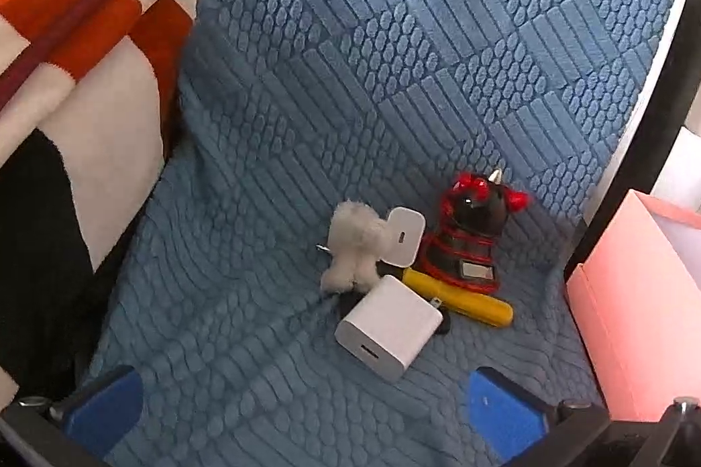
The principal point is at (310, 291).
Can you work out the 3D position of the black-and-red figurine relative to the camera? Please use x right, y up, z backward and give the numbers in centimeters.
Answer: (12.2, 1.5, -36.9)
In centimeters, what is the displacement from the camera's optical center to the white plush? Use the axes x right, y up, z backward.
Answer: (3.2, 0.9, -35.3)
